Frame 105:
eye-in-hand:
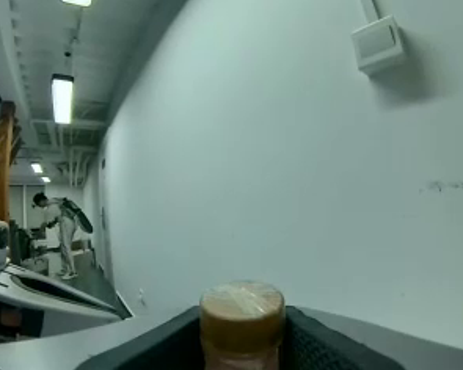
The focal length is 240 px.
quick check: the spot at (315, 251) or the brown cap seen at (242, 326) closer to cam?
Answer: That's the brown cap seen at (242, 326).
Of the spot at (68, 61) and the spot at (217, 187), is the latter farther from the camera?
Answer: No
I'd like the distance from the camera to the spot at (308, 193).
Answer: 52.2 cm or so.
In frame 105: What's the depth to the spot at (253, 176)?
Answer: 67.5 cm or so.
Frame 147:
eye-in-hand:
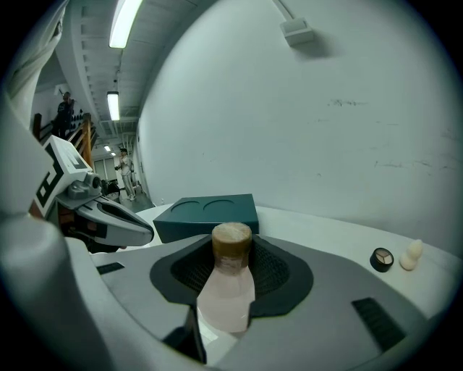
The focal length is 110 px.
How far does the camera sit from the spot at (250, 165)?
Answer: Roughly 38.6 cm.
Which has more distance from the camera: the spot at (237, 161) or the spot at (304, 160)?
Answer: My answer is the spot at (237, 161).
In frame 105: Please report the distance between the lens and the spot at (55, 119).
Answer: 267.1 cm, roughly.
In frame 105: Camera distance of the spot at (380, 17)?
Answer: 37.0 cm.
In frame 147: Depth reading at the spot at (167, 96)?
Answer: It's about 75.4 cm away.
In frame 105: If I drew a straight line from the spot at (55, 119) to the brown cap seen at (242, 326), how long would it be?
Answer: Close to 357.7 cm.
